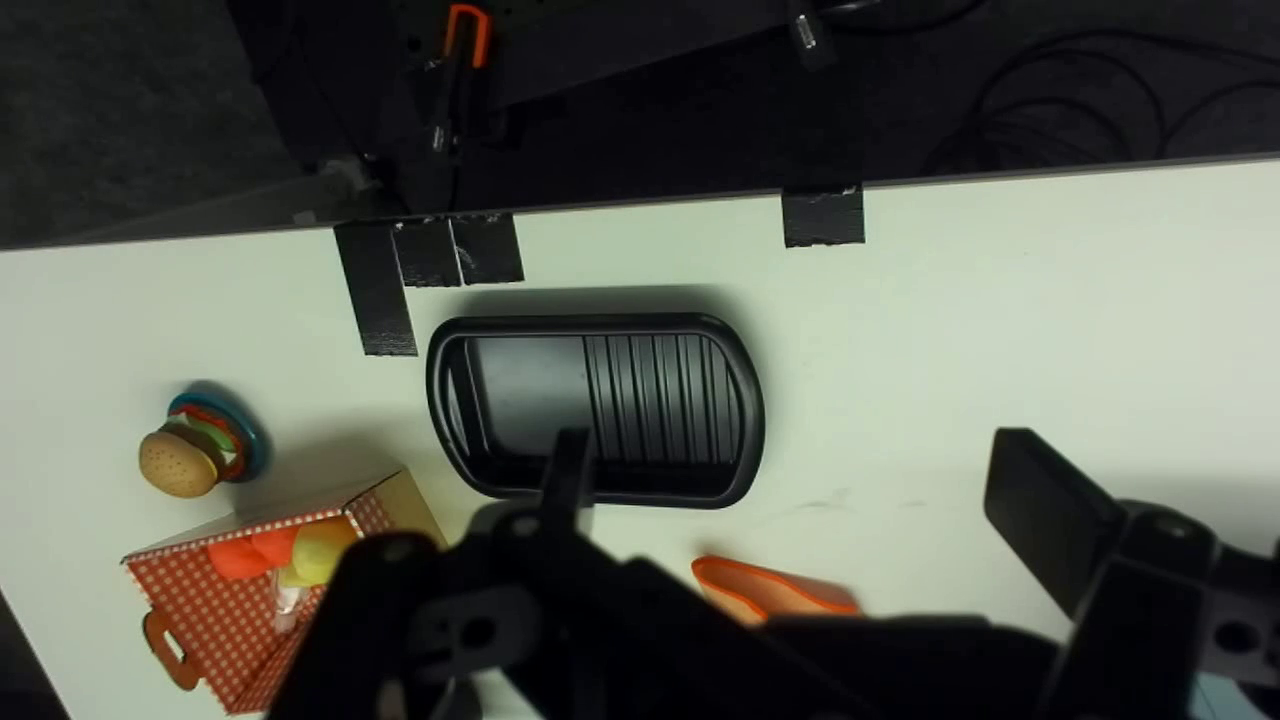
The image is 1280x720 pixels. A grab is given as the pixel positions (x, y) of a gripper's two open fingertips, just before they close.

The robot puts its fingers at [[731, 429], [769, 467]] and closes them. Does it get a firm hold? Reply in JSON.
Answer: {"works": false, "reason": "off_balance"}

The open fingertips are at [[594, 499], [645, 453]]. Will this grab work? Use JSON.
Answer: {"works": false, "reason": "off_balance"}

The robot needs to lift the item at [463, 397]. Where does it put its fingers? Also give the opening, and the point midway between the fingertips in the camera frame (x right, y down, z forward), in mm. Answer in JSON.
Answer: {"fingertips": [[553, 283], [587, 352]], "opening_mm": 57, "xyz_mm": [-53, -32, 533]}

